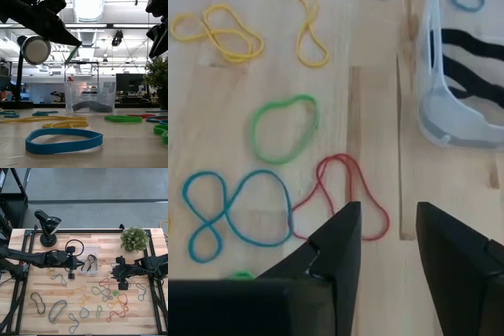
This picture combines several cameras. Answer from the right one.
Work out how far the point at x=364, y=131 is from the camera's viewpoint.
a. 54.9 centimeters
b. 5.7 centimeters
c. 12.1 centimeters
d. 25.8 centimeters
d
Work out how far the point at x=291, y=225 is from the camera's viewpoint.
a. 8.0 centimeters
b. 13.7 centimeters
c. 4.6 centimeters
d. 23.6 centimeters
d
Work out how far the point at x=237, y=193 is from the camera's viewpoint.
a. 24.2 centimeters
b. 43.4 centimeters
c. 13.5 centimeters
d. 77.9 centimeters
a
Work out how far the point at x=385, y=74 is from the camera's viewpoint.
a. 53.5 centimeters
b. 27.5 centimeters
b
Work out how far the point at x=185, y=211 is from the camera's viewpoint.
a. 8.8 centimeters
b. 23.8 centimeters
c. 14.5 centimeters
b
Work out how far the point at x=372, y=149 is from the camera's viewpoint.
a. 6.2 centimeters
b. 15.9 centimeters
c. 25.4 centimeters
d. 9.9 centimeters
c
